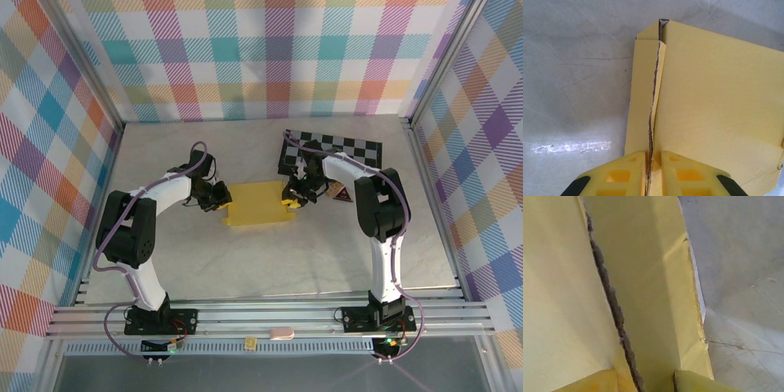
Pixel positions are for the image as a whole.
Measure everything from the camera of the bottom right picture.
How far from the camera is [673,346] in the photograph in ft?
0.301

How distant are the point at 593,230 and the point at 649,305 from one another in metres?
0.025

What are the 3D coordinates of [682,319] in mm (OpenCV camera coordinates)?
(8, 7, 93)

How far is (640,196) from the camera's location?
2.90 inches

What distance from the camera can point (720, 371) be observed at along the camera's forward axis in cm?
12.1

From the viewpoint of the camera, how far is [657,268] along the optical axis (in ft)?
0.270

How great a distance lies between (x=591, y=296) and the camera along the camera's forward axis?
0.106 metres

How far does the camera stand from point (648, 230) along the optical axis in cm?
7.7

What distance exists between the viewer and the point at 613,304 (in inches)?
2.95

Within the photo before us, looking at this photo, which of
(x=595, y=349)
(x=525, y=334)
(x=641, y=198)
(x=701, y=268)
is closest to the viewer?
(x=641, y=198)

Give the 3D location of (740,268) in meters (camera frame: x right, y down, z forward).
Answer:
(0.024, -0.007, 0.089)

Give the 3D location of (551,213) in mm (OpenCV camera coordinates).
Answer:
(-31, -24, 95)

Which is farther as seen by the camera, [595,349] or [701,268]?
[595,349]

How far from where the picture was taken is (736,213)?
79 millimetres

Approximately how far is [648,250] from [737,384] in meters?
0.067

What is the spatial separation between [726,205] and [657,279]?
0.025 m

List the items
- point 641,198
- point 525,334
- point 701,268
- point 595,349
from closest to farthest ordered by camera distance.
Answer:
point 641,198 < point 701,268 < point 595,349 < point 525,334

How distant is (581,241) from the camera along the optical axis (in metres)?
0.094

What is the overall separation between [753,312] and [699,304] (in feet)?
0.054

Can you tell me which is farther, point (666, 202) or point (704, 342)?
point (704, 342)

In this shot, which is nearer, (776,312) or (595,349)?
(776,312)

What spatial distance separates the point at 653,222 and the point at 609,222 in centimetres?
1.3
